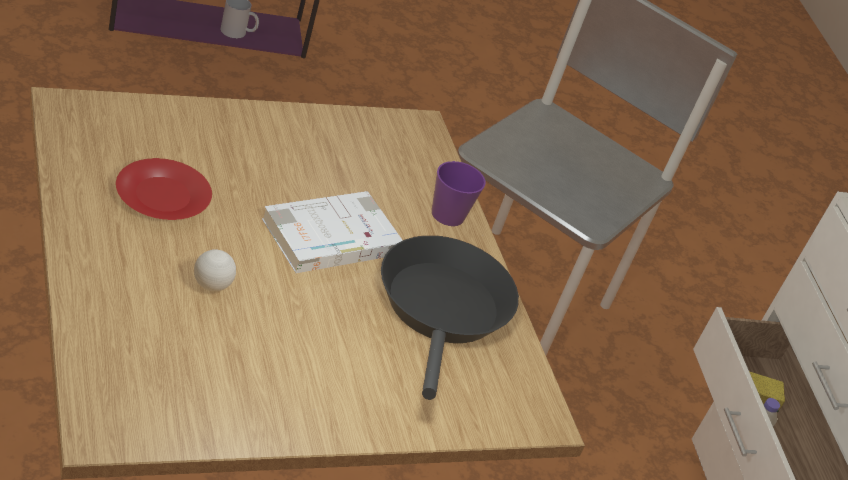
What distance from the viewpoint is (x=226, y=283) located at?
210.3cm

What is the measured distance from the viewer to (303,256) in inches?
86.90

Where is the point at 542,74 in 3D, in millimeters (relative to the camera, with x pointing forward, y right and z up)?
(4524, 403, 562)

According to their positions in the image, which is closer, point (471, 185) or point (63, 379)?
point (63, 379)

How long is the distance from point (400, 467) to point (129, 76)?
1545mm

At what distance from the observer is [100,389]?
1920 mm

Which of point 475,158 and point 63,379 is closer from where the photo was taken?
point 63,379

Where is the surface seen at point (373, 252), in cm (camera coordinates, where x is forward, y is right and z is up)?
(227.9, -8.6, -2.1)

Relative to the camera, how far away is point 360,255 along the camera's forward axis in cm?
226.7

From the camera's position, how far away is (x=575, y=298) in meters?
3.670

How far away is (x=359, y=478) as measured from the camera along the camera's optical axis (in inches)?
117.79

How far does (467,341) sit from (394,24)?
8.217ft

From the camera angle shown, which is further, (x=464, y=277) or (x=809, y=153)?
(x=809, y=153)

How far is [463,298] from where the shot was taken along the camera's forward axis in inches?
89.42

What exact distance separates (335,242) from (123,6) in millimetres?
2187

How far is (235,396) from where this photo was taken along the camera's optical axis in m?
1.977

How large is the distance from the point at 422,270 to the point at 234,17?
2.070 metres
